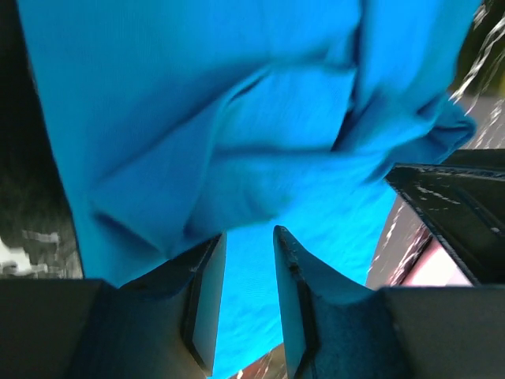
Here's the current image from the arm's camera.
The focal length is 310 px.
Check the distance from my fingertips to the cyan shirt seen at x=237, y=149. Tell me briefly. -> 4.5 centimeters.
